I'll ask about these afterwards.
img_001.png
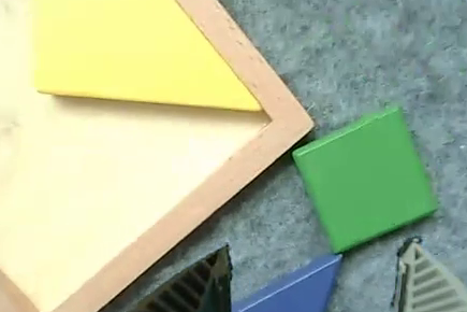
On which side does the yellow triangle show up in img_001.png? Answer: left
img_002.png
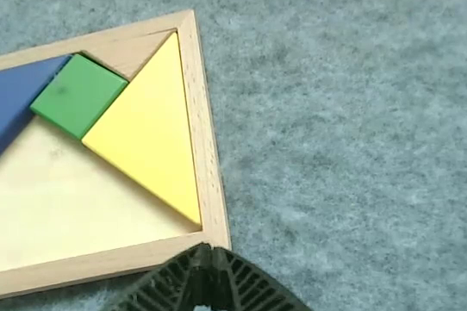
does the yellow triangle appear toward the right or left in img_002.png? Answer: left
